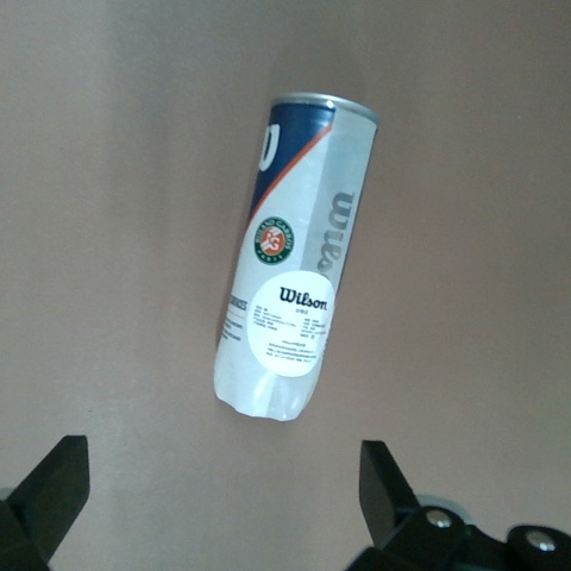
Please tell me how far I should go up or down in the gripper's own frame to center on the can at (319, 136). Up 14.6 centimeters
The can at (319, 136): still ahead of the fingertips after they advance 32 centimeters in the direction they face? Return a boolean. False
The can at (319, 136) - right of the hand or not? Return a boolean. True
